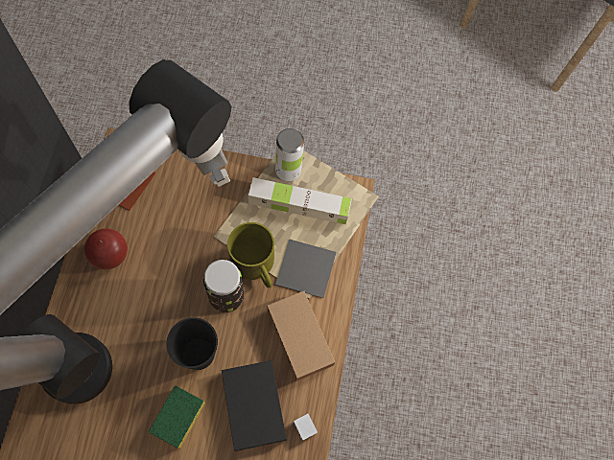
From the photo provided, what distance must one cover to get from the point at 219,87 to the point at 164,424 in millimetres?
1304

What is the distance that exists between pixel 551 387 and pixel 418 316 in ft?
1.376

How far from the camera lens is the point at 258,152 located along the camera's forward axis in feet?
6.963

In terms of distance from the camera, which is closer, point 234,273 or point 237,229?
point 234,273

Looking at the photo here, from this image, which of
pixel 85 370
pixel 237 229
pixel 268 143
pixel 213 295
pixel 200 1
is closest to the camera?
pixel 85 370

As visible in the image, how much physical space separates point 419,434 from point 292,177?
893mm

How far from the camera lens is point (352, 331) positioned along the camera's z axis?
194.0cm

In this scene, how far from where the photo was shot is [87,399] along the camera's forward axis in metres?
1.194

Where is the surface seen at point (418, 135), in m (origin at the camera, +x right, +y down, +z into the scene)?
(0.361, -0.305, 2.174)

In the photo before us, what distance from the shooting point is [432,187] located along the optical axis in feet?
6.929

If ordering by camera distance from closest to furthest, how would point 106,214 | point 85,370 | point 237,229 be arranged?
point 106,214
point 85,370
point 237,229

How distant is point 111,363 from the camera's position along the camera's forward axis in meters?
1.229

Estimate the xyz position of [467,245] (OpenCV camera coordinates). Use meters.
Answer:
(0.490, 0.048, 2.050)

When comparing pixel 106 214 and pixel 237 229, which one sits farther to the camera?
pixel 237 229

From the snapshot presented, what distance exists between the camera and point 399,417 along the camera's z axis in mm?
1862

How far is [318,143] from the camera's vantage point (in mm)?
2145

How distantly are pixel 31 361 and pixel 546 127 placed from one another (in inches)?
70.71

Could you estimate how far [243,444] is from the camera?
117.3 cm

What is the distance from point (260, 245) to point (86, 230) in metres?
0.527

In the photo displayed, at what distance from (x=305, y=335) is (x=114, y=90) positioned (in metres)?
1.296

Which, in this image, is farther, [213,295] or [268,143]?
[268,143]

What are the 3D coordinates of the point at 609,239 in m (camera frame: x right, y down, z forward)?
(0.937, 0.028, 2.082)

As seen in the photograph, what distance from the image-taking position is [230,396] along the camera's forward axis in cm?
120.0
